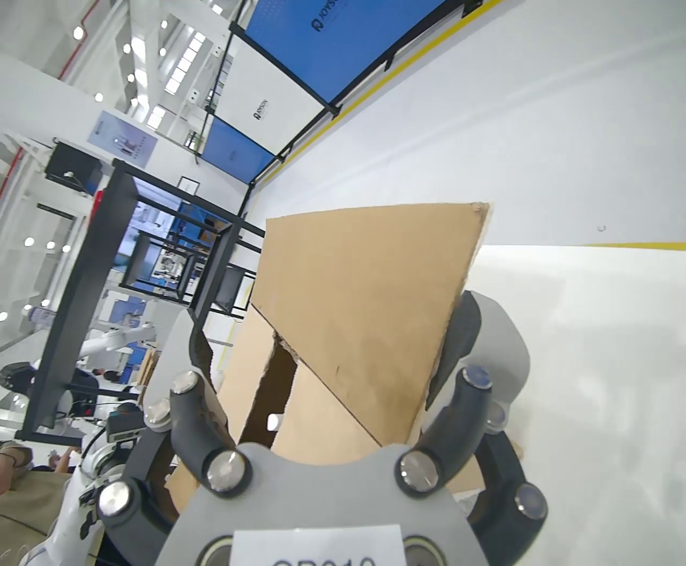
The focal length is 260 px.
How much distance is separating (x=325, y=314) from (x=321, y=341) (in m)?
0.018

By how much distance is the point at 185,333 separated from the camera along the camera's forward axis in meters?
0.097

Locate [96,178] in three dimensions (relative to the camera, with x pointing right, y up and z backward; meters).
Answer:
(-2.591, 1.147, -2.665)

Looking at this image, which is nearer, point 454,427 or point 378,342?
point 454,427

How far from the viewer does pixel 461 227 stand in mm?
108

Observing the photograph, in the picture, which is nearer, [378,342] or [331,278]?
[378,342]

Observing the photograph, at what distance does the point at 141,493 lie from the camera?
5.9cm

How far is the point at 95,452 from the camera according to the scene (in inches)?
14.66

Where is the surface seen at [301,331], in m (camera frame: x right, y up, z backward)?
(-0.026, -0.037, -0.200)

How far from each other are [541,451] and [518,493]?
178 millimetres

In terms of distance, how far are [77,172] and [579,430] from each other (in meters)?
3.923

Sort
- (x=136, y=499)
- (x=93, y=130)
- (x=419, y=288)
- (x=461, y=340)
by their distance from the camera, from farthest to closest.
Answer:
(x=93, y=130) → (x=419, y=288) → (x=461, y=340) → (x=136, y=499)

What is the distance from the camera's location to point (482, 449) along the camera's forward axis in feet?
0.252

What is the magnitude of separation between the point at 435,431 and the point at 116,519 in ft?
0.250

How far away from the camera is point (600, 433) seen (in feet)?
0.529

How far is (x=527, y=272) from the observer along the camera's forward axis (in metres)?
0.239

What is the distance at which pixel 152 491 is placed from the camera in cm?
6.4

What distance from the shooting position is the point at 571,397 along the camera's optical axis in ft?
0.598

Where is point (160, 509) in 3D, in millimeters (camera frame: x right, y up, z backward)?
(-43, -56, -61)

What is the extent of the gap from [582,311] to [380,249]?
18.1 centimetres

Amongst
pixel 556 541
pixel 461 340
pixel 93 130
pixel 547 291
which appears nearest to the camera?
pixel 461 340

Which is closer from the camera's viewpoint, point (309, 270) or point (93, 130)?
point (309, 270)
